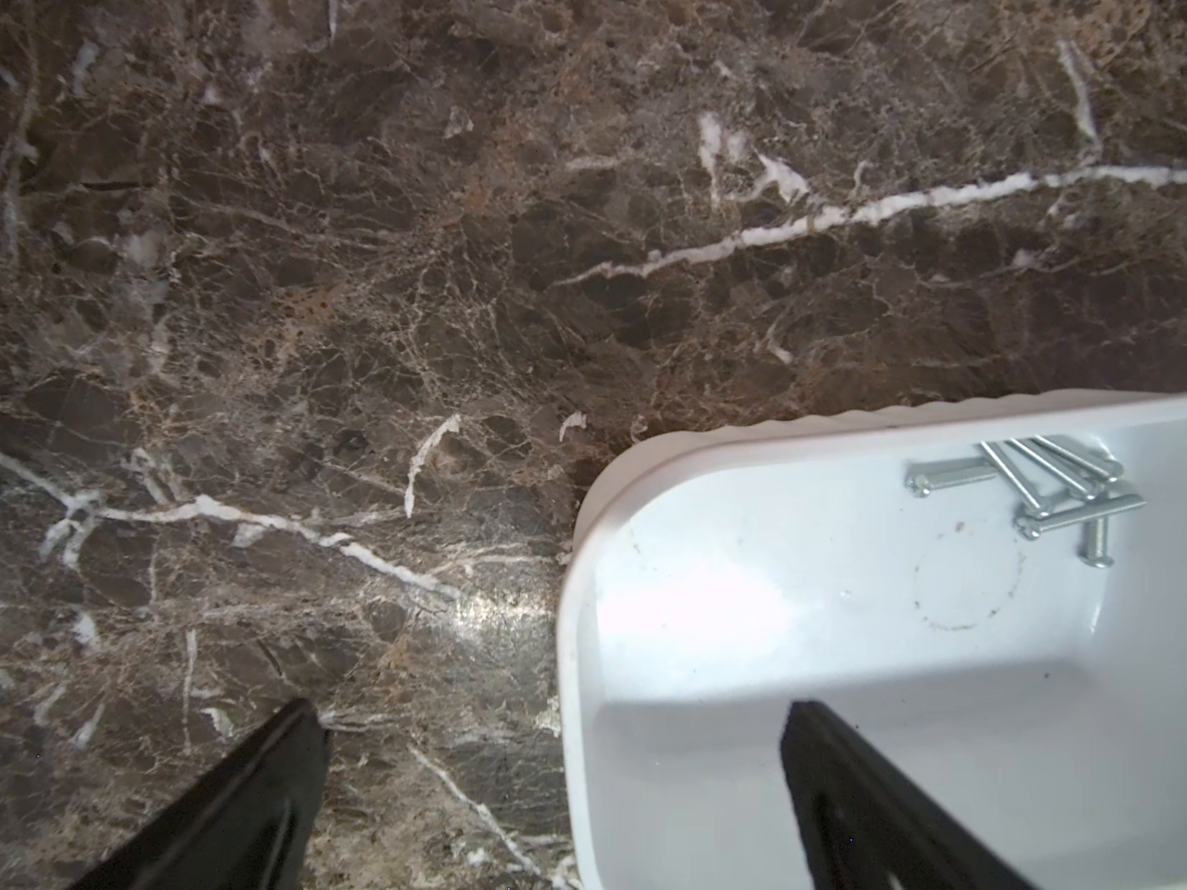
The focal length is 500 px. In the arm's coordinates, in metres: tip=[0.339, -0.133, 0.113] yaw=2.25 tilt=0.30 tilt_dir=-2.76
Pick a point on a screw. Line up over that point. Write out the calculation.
Screw: at (1128, 502)
Spot straight below the gripper: (532, 532)
Gap right in the picture ≈ 0.234 m
Gap up in the picture ≈ 0.009 m
Picture right, in the arm's axes = (cos(yaw), sin(yaw)) = (cos(2.25), sin(2.25)) = (-0.628, 0.778)
Picture up, in the arm's axes = (-sin(yaw), cos(yaw)) = (-0.778, -0.628)
Move = gap right × picture right + gap up × picture up = 0.234 × (-0.628, 0.778) + 0.009 × (-0.778, -0.628) = (-0.154, 0.176) m
Target = tip + move = (0.339, -0.133) + (-0.154, 0.176) = (0.185, 0.043) m
Length of the move = √((-0.154)² + 0.176²) = 0.234 m
Lined up before moving (within 0.02 m)? 0.234 ≥ 0.02, so no
